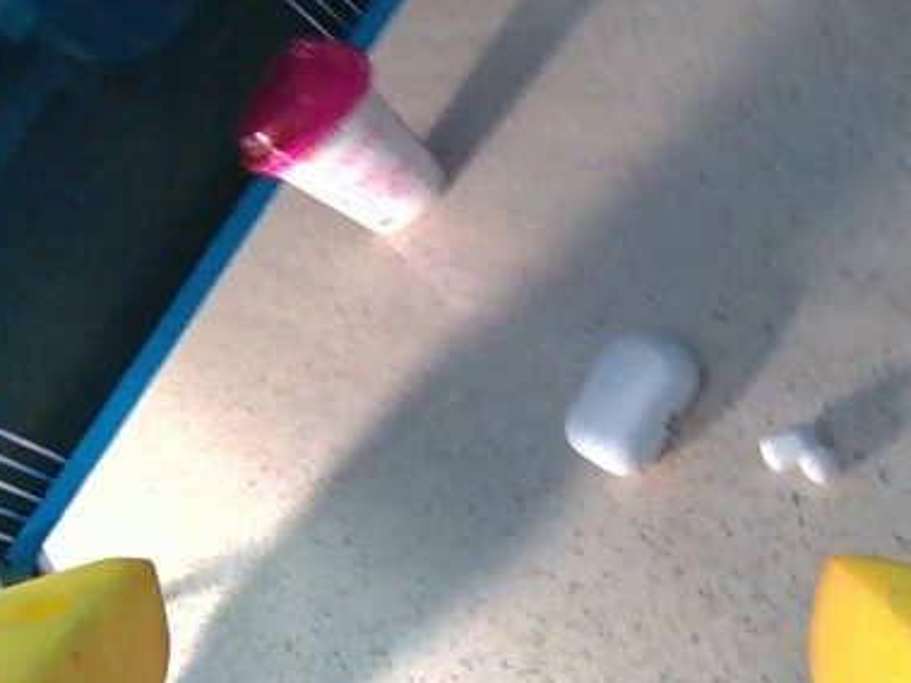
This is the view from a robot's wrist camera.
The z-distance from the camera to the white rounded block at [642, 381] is 38.0 cm.
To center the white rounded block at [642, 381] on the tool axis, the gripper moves 6.6 cm right and 14.1 cm down.
